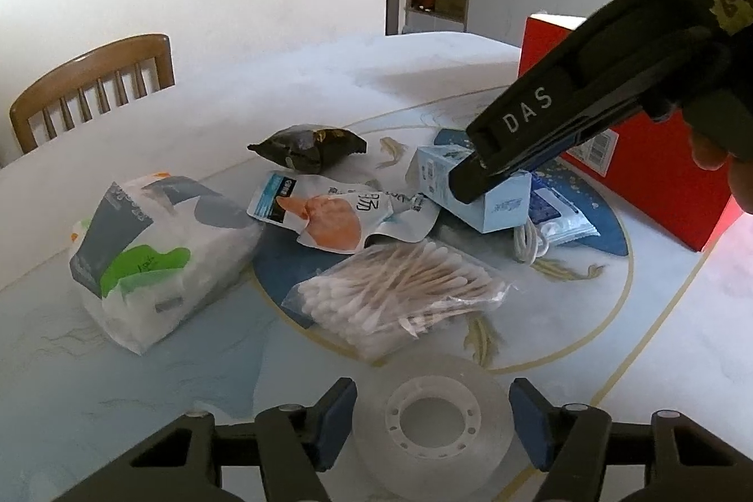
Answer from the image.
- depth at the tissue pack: 0.172 m
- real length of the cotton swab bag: 0.081 m
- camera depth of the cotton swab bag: 0.185 m
